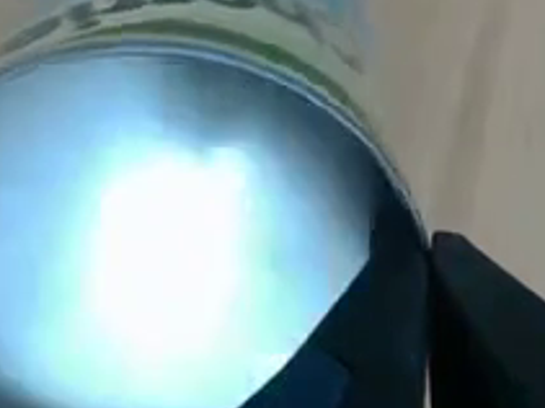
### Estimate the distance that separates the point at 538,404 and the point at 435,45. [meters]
0.155 m

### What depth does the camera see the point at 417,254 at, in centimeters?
9.9 cm

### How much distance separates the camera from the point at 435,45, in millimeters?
207 mm

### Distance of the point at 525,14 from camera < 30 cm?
yes

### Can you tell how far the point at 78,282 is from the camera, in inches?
4.9 in

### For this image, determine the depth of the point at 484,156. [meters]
0.218 m

